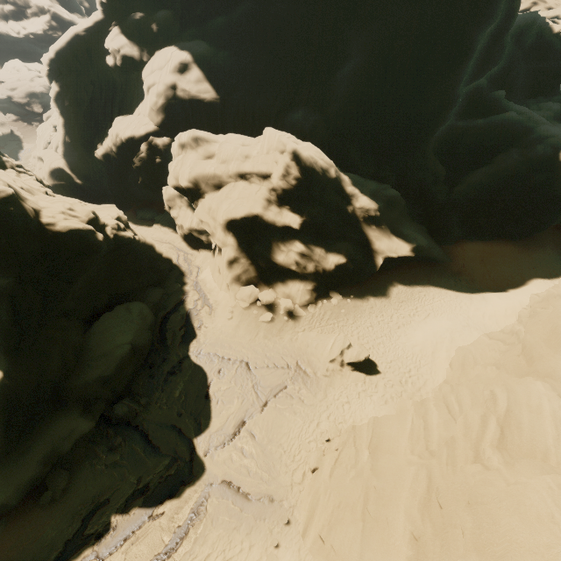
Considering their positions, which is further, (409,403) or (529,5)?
(529,5)

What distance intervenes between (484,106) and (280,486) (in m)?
44.7

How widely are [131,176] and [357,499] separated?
124ft

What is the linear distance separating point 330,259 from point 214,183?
11748mm

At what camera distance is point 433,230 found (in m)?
32.3

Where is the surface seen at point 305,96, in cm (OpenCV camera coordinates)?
(286, -2105, 3216)

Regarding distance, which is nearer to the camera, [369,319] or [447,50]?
[369,319]

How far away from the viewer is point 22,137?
52.9 meters

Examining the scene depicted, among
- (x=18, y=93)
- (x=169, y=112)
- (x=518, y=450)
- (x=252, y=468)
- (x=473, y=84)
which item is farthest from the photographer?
(x=18, y=93)

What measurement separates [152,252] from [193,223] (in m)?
6.98

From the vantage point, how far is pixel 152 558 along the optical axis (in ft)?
34.8

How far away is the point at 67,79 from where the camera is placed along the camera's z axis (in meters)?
34.0

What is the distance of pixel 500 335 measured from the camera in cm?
1838

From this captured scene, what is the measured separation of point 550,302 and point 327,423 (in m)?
14.4

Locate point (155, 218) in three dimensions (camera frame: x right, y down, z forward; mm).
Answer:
(-15836, -7835, 35562)

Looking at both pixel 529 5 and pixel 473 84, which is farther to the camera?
pixel 529 5

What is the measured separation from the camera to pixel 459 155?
1302 inches

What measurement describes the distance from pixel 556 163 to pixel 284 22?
1247 inches

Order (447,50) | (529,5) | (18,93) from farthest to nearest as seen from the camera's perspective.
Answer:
(529,5) > (18,93) > (447,50)

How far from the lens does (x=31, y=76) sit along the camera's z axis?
59.4 meters

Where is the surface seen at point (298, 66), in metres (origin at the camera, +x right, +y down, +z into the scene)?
(2.07, -24.66, 32.28)

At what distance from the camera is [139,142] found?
31.8 meters

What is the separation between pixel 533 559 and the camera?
5.15m
